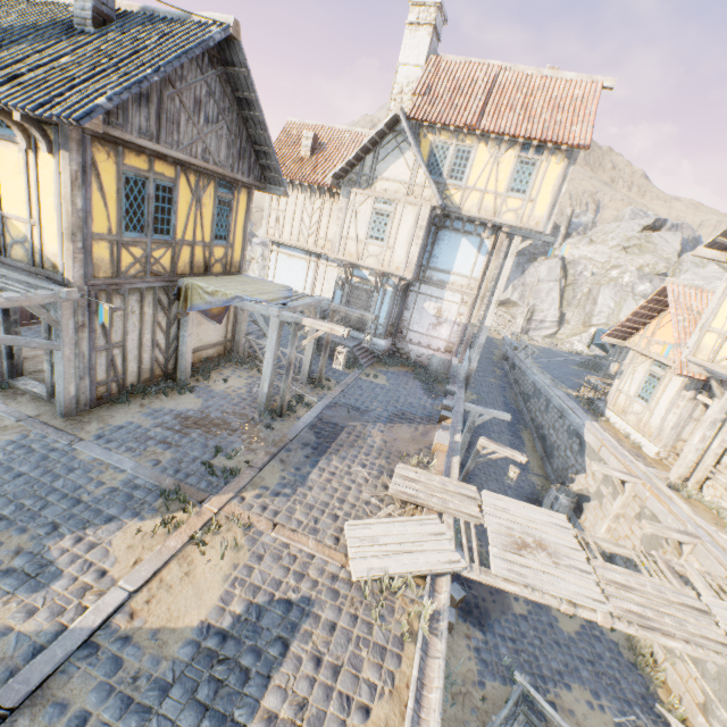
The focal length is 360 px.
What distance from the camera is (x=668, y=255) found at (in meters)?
42.1

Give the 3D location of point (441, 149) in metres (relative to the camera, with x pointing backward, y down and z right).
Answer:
(-14.56, -8.58, 3.12)

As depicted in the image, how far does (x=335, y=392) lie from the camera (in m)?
12.5

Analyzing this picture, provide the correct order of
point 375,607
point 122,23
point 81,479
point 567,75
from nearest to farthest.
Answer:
point 375,607 → point 81,479 → point 122,23 → point 567,75

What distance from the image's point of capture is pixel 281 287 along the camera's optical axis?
1164cm

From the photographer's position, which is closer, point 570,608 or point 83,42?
point 570,608

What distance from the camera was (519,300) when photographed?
158 ft

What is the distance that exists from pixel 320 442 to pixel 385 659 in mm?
5192

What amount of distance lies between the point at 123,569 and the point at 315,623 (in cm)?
289

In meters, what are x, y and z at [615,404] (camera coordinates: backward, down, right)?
(-16.70, 1.91, 11.56)

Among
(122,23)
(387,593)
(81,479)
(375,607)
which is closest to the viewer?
(375,607)

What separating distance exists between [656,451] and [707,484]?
2.09m

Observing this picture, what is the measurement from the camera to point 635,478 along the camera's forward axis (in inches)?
455

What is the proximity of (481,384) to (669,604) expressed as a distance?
1710 cm

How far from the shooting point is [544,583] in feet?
21.2

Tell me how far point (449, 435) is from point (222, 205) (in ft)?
31.2

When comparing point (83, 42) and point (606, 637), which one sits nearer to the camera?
point (83, 42)

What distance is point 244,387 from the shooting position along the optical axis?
1143 centimetres

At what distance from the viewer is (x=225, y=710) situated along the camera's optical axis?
4.07 meters

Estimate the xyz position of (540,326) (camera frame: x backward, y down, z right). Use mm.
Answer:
(-46688, -4742, 22687)

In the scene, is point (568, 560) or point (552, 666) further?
point (552, 666)

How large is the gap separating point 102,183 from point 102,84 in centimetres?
171

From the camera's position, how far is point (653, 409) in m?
14.4
